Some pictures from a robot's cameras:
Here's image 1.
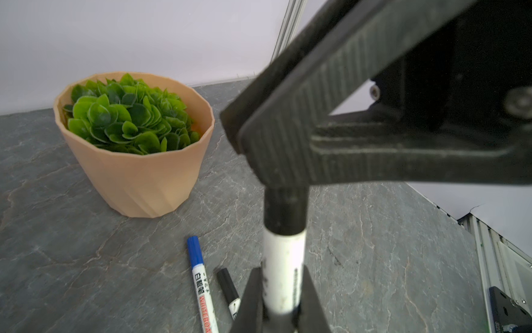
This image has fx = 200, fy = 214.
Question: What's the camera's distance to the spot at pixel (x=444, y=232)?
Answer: 17.5 in

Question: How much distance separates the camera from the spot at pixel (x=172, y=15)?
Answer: 15.7 in

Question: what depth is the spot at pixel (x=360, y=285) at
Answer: 11.8 in

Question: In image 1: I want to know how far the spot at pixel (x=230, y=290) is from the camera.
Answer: 9.1 in

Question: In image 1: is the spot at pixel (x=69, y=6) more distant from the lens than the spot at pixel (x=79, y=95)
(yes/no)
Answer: Yes

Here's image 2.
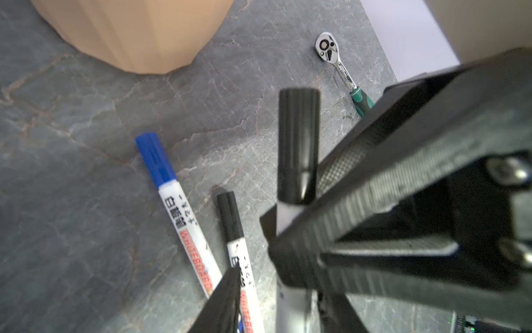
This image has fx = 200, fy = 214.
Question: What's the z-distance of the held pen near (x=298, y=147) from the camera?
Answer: 2.4 in

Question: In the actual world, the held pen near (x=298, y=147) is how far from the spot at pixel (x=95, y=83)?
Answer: 6.0 in

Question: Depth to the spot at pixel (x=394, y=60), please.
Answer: 18.2 in

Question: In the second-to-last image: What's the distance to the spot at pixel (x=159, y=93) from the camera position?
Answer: 9.2 in

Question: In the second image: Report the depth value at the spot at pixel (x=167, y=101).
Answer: 6.4 in

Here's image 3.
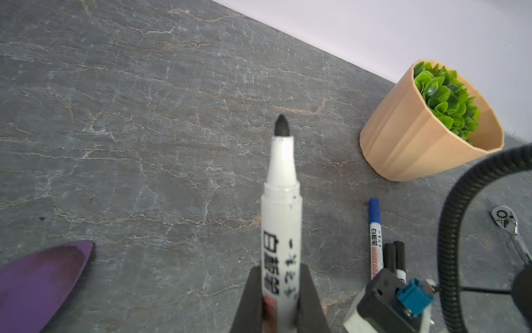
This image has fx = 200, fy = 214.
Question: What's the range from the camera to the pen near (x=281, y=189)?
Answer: 2.4 in

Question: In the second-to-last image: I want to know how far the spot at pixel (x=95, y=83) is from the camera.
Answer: 5.5 in

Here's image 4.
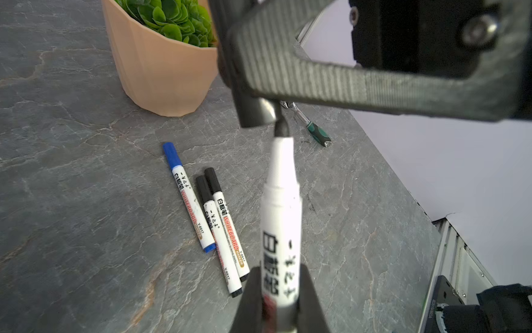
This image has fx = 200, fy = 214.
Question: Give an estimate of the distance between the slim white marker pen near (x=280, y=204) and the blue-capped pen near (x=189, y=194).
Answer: 8.3 in

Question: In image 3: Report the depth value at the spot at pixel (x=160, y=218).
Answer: 8.6 in

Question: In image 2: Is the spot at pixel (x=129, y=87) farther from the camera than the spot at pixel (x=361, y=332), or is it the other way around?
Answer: The spot at pixel (x=129, y=87)

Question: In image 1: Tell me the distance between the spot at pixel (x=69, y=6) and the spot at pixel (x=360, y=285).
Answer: 22.1 in

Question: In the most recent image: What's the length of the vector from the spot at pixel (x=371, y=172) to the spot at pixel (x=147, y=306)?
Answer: 19.3 in

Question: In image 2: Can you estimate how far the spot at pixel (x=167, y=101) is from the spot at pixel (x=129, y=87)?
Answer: 1.0 in

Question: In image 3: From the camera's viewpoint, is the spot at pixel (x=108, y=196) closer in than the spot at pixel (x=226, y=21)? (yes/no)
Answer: Yes

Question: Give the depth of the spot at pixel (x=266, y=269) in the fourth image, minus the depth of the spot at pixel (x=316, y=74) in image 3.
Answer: -12.6 in

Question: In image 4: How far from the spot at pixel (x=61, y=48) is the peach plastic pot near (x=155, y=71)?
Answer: 6.4 in

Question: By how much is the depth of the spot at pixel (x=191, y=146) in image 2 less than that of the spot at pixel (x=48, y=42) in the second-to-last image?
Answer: 4.1 in

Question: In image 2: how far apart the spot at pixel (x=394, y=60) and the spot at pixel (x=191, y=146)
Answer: 20.2 in

